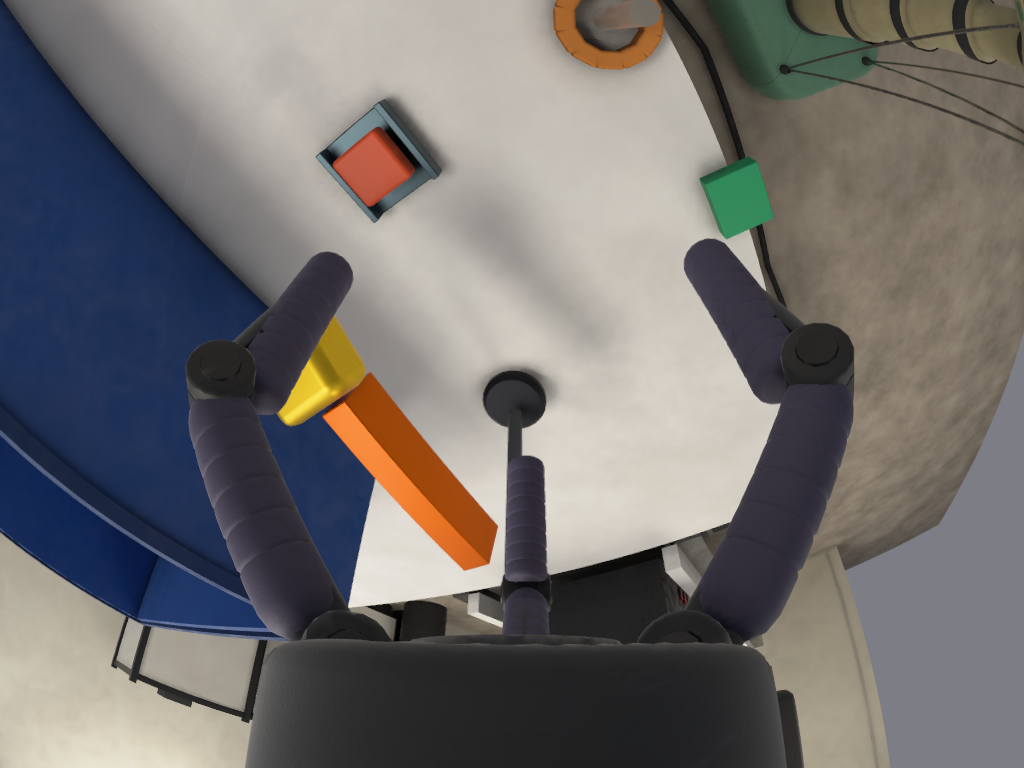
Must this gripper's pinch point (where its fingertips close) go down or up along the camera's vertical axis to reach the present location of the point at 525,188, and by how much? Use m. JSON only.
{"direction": "up", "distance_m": 0.237}

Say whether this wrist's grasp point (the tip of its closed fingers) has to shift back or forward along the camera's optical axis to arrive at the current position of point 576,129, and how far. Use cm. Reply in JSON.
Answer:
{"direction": "forward", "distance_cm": 34.0}

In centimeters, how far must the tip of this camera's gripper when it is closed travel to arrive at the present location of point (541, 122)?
45.1

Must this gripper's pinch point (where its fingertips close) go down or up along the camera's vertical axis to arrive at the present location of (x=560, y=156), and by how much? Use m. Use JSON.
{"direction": "up", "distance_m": 0.269}

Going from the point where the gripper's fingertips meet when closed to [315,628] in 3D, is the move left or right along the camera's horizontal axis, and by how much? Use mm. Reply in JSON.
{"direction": "left", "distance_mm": 29}

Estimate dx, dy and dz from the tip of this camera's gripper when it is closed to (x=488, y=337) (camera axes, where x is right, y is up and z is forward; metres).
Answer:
(-0.040, 0.062, 0.566)

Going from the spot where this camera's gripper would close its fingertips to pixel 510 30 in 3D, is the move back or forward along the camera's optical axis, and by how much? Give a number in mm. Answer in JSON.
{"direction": "forward", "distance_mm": 256}

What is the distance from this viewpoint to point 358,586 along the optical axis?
1.537 meters

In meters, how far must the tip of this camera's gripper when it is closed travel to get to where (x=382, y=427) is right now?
0.307

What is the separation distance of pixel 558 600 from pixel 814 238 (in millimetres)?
1606

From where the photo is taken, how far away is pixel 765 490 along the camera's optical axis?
5.7 centimetres

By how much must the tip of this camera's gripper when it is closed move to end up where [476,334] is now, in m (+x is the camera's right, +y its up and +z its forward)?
(-0.058, 0.066, 0.562)

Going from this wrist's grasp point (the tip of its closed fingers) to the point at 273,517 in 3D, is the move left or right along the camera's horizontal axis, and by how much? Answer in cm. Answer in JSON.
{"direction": "left", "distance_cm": 3.9}

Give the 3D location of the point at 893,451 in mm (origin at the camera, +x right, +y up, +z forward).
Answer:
(2634, -466, 2240)

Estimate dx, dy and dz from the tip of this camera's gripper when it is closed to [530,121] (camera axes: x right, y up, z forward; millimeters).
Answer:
(19, 301, 335)

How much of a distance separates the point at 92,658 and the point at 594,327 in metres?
4.693

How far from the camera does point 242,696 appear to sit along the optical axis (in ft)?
7.744

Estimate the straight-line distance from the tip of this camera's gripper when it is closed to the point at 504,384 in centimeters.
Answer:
60.5

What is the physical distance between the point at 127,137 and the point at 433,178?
51.2 cm

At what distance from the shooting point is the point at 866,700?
217.1 centimetres
